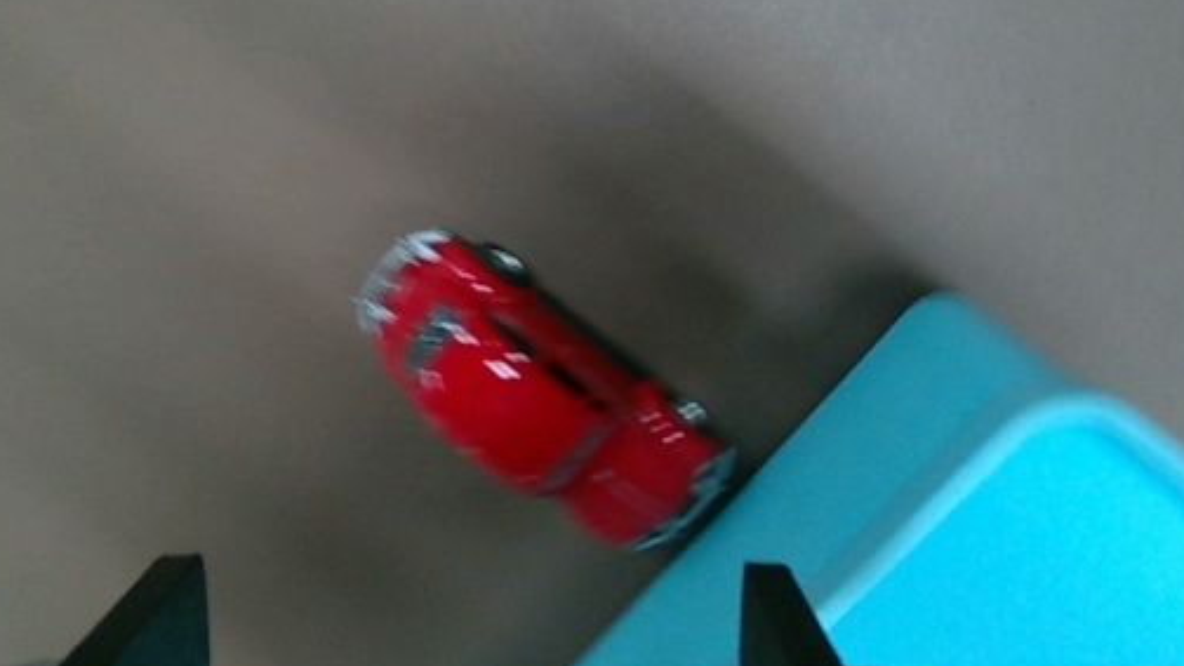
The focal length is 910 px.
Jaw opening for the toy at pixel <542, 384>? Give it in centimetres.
about 5.0 centimetres

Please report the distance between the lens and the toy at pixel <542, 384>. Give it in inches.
about 9.5 inches

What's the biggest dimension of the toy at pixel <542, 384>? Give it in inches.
about 4.8 inches

